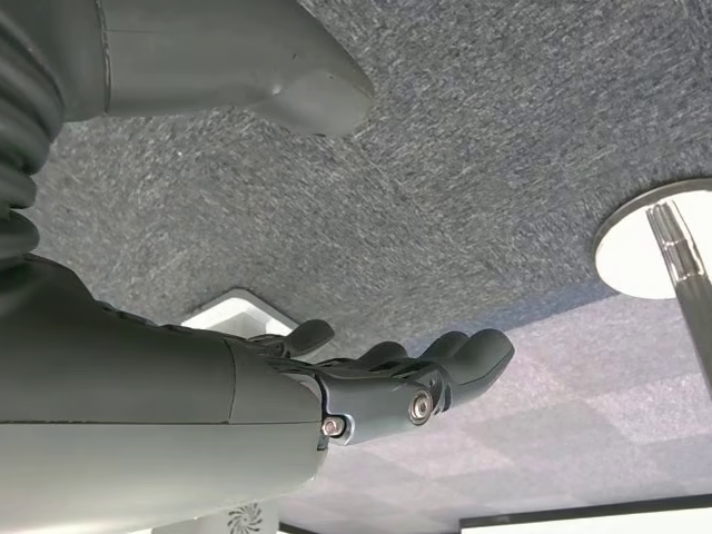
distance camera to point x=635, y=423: 166 centimetres
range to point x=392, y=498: 282 centimetres
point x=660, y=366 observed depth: 135 centimetres
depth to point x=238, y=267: 135 centimetres
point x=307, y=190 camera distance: 108 centimetres
